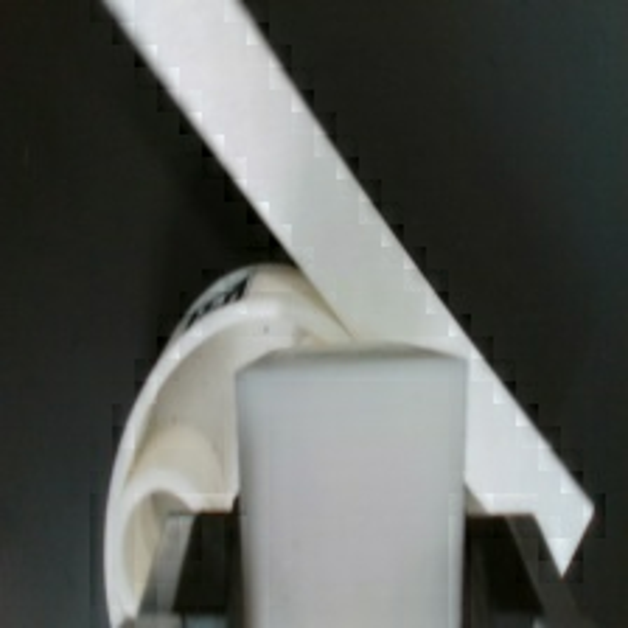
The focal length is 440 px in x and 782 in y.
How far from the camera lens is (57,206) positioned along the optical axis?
149 mm

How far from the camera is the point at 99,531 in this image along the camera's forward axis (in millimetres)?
167

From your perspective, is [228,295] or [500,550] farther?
[228,295]

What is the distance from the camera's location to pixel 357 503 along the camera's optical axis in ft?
0.24

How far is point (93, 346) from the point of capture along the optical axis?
15.6 centimetres

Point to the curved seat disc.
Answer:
(192, 365)

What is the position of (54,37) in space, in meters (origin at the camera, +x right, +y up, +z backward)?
(-0.084, 0.048, -0.141)

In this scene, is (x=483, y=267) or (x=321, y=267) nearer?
(x=321, y=267)

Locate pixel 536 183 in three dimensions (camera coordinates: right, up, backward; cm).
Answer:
(7.6, 2.4, -15.4)

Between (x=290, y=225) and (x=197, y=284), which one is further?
(x=197, y=284)

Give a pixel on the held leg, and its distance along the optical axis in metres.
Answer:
[343,478], 0.074 metres

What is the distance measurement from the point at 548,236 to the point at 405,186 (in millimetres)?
53

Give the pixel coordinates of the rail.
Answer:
(295,169)

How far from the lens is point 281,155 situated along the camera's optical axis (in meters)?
0.12

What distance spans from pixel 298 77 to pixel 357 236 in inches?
1.65

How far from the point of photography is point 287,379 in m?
0.07

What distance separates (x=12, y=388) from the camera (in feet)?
0.52

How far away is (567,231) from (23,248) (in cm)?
18.8

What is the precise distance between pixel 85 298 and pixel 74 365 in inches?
0.59

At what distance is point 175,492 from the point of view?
13.9 cm
